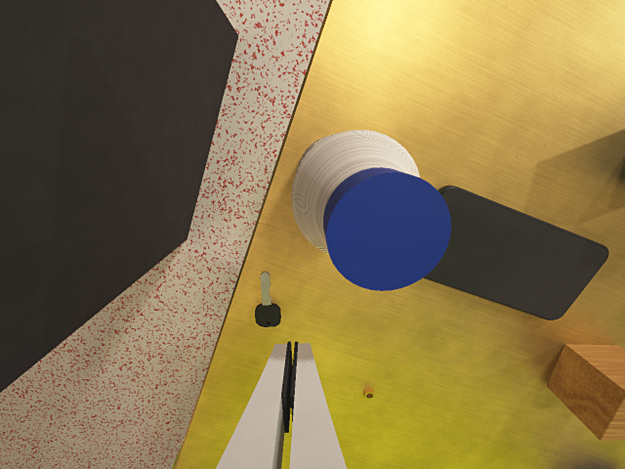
- How do the phone at pixel (514, 257) and the nut at pixel (368, 393) compare, which is closer to the camera?
- Looks like the phone.
- Does the gap between the lens and the block at pixel (593, 387) exceed 52cm?
- no
- What is the depth separation between the bottle at pixel (370, 209) and the key at pixel (267, 306), the farther of the two? [cm]
- About 16.9cm further away.
- Tell me how far into the scene the point at (575, 271) sits, measured from the camera. [cm]
- Around 22.2cm.
- the depth at the point at (429, 106)? [cm]
- Roughly 18.6cm from the viewpoint.
- The point at (108, 223) is how far from the camera? [cm]
- Somewhere near 55.8cm.
- The point at (194, 315) and the point at (198, 173): which of them is farther from the lens?
- The point at (194, 315), it's more distant.
